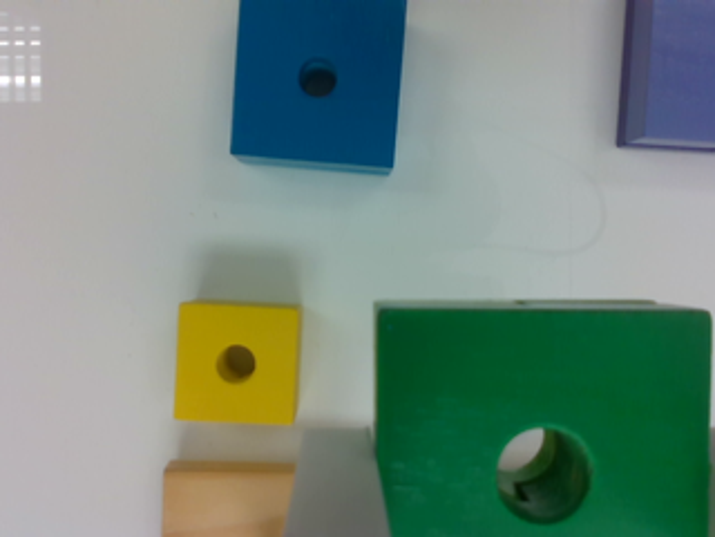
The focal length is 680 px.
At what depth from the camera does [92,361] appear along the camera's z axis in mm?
310

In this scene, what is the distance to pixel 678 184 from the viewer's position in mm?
313

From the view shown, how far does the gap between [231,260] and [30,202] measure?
9.2 centimetres

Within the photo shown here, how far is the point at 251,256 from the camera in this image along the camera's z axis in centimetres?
31.0

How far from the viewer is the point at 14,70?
1.004ft

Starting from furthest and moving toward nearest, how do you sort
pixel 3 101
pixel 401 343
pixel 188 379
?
pixel 3 101 > pixel 188 379 > pixel 401 343

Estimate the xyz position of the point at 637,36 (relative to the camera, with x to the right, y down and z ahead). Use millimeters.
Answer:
(120, -99, 298)

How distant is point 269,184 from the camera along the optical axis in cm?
31.0

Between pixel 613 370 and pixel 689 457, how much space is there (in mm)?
20

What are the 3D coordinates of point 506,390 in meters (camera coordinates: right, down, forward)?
(0.025, 0.021, 0.115)

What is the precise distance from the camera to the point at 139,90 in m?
0.31

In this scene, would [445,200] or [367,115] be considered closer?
[367,115]

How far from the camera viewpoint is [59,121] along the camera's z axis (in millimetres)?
307

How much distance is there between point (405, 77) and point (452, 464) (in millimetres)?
228

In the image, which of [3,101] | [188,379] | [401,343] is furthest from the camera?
[3,101]

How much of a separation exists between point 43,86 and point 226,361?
0.481 feet

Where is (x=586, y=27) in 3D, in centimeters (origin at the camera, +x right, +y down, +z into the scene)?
(10.2, -10.7, 31.0)

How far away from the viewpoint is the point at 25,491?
0.31m

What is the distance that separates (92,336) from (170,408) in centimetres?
4.7

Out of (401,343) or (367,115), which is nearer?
(401,343)

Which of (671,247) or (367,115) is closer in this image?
(367,115)

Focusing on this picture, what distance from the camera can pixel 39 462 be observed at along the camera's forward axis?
310 millimetres

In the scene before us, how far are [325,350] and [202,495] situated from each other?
3.17 inches
